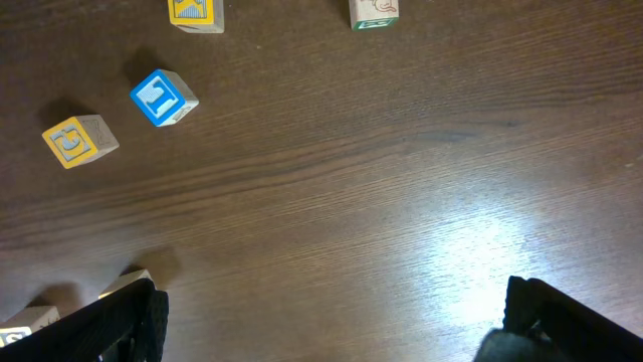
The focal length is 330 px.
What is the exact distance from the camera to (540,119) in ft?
0.92

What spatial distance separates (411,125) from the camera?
279 mm

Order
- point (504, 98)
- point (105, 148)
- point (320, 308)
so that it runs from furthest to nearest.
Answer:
point (320, 308), point (504, 98), point (105, 148)

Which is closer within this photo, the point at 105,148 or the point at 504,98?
the point at 105,148

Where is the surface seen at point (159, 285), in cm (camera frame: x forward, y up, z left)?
(30.5, -9.9, 15.0)

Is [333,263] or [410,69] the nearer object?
[410,69]

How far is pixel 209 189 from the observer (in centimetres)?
28.6

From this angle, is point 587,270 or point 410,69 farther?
point 587,270

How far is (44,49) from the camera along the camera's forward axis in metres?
0.26

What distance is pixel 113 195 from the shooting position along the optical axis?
0.931 feet

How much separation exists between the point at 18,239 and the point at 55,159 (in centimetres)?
8.6

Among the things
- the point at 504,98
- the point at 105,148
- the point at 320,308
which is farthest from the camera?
the point at 320,308

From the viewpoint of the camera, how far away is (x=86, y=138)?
242 millimetres

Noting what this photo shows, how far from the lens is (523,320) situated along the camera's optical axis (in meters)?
0.07

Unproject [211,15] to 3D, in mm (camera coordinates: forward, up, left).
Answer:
(223, 113, 74)

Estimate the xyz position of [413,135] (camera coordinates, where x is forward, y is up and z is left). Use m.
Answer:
(0.281, 0.038, -0.082)

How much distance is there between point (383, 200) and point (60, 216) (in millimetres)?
287

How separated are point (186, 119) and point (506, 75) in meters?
0.27

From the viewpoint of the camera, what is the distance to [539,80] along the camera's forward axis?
0.27m

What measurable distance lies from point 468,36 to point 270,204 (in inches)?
8.54

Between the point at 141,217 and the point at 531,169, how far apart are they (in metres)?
0.35

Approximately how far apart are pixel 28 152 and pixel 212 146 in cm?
15.5

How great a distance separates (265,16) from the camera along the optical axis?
255 millimetres
